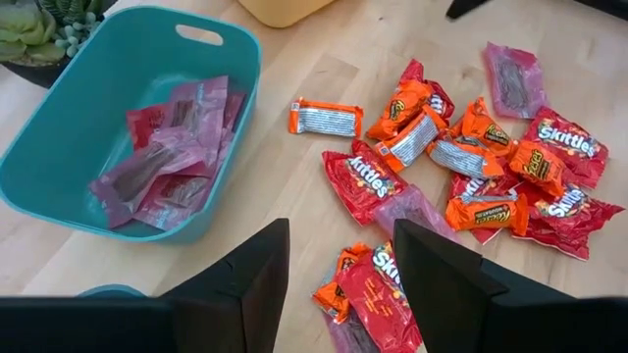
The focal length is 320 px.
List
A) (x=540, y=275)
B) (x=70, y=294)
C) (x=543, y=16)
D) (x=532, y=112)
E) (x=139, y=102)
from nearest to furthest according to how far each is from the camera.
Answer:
(x=70, y=294)
(x=540, y=275)
(x=139, y=102)
(x=532, y=112)
(x=543, y=16)

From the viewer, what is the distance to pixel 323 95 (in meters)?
0.361

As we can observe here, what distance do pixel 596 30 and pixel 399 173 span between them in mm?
376

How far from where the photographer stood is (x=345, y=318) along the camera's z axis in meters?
0.258

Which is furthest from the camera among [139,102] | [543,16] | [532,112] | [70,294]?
[543,16]

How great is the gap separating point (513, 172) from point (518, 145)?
3.6 cm

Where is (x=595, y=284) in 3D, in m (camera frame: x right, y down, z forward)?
(0.261, 0.099, 0.294)

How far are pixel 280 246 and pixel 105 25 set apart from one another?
303 millimetres

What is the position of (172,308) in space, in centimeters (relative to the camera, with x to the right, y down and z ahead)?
(-1.6, 1.4, 3.4)

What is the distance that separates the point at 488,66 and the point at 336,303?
0.343 meters

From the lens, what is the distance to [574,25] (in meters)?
0.436

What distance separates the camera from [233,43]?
29.9 cm

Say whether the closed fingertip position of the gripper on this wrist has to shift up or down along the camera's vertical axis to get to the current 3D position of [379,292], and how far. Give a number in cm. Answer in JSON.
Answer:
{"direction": "down", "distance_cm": 7.5}

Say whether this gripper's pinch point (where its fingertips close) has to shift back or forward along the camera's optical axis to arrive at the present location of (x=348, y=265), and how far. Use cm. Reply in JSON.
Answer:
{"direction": "forward", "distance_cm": 16.0}

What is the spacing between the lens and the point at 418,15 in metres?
0.424

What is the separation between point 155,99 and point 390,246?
0.935ft

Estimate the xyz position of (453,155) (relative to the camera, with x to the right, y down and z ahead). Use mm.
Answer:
(134, -23, 309)

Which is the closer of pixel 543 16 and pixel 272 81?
pixel 272 81

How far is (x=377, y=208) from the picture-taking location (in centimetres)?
29.7

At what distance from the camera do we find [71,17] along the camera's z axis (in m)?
0.286

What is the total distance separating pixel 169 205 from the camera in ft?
0.931

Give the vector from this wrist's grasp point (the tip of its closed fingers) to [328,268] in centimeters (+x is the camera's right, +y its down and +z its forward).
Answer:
(0.0, 6.1, 17.6)

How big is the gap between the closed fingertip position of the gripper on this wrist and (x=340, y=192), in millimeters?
194

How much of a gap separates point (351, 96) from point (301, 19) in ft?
0.416

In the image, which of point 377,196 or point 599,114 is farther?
point 599,114

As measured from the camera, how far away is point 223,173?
0.853 feet

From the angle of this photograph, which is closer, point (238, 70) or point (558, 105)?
point (238, 70)
